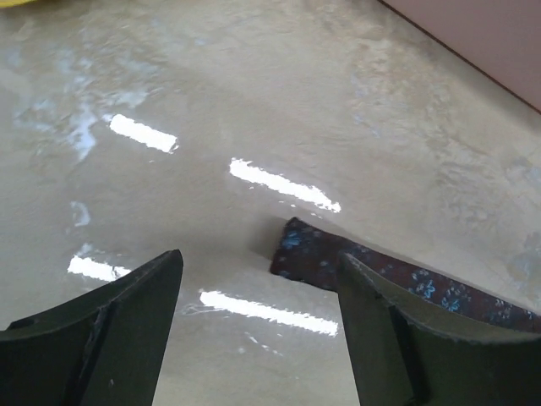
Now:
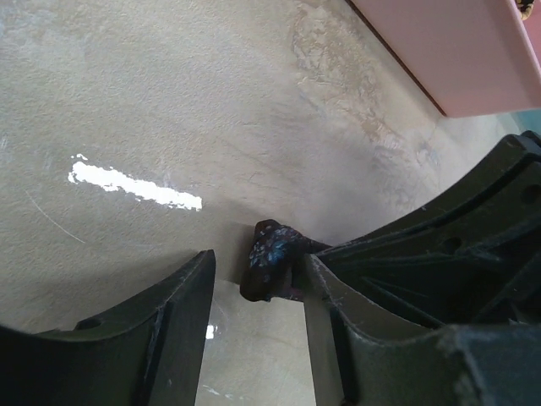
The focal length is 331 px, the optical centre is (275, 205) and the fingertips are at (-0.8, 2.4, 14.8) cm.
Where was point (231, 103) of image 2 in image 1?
[286, 129]
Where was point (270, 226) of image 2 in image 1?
[295, 222]
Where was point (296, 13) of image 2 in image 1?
[356, 49]
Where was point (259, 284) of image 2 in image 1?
[289, 267]
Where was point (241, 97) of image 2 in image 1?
[296, 124]
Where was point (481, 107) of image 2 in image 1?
out of view
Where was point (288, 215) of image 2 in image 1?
[331, 218]
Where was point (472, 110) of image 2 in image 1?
out of view
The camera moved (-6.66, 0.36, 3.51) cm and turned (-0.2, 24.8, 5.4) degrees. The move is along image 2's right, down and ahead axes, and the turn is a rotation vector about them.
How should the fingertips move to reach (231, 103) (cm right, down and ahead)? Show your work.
In image 1: (286, 129)
Lens distortion: small
With the camera's turn undone = (286, 129) rotated by (0.2, -24.8, -5.4) degrees = (127, 127)
Disparity in x = 127 - 231 = -104 px
Pixels from centre = 127 - 275 = -148 px
Depth = (focal length * move right - pixels from centre * move ahead) / disparity = (331 * (-6.66) - (-148) * 3.51) / (-104) = (-2204.46 - (-519.48)) / (-104) = -1684.98 / (-104) = 16.2 cm
Right of the camera = (x - centre x) * depth / focal length = (231 - 275) * 16.2 / 331 = -2.2 cm
Down from the camera = (y - centre y) * depth / focal length = (103 - 205) * 16.2 / 331 = -5.0 cm
From the fingertips = (right, down, depth) - fingertips = (-2.2, -5.0, 16.2) - (-0.8, 2.4, 14.8) = (-1.4, -7.4, 1.4) cm
Is that point where the fingertips would close? no
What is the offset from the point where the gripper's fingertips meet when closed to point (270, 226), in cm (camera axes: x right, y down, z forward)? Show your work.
In image 1: (295, 222)
Lens distortion: small
With the camera's turn undone = (295, 222) rotated by (0.2, -24.8, -5.4) degrees = (148, 227)
Disparity in x = 148 - 270 = -122 px
Pixels from centre = 148 - 275 = -127 px
Depth = (focal length * move right - pixels from centre * move ahead) / disparity = (331 * (-6.66) - (-127) * 3.51) / (-122) = (-2204.46 - (-445.77)) / (-122) = -1758.69 / (-122) = 14.4 cm
Right of the camera = (x - centre x) * depth / focal length = (270 - 275) * 14.4 / 331 = -0.2 cm
Down from the camera = (y - centre y) * depth / focal length = (226 - 205) * 14.4 / 331 = 0.9 cm
From the fingertips = (right, down, depth) - fingertips = (-0.2, 0.9, 14.4) - (-0.8, 2.4, 14.8) = (0.6, -1.5, -0.4) cm
Is that point where the fingertips would close? maybe
